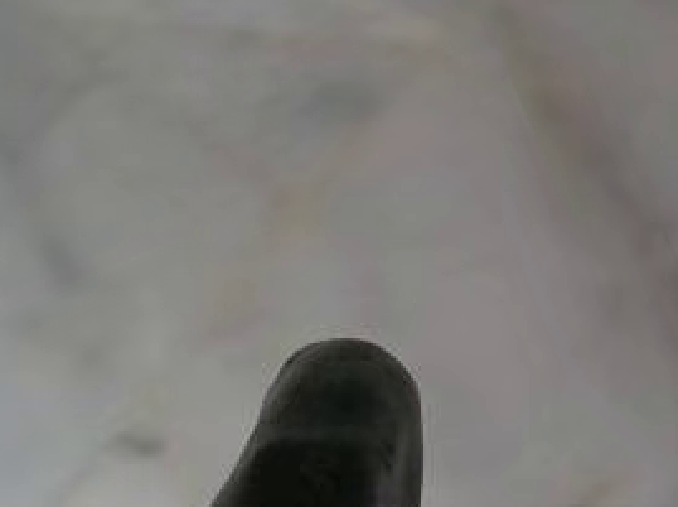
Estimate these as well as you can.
Query: Depth of the spot at pixel (x=238, y=124) from the viewer in cm?
Result: It's roughly 69.7 cm from the lens.
Query: What's the depth of the spot at pixel (x=49, y=493) in this frame in cm?
Result: Roughly 68.2 cm from the viewpoint.
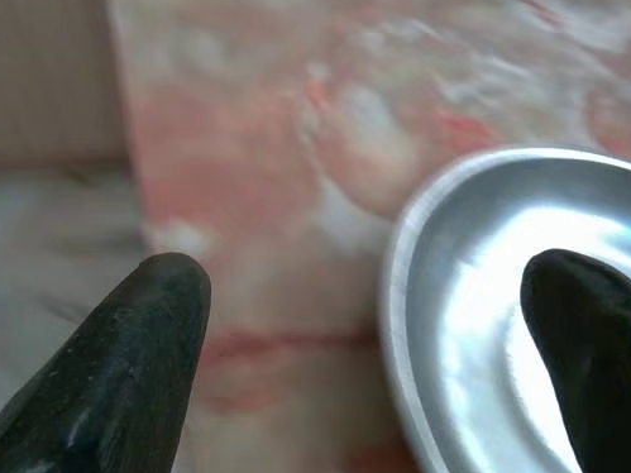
Query: Depth of the spot at pixel (x=122, y=402) from the viewer in cm?
Result: It's roughly 6.2 cm from the lens.
Query: What's the depth of the spot at pixel (x=205, y=106) in this frame in cm?
Result: Roughly 24.6 cm from the viewpoint.
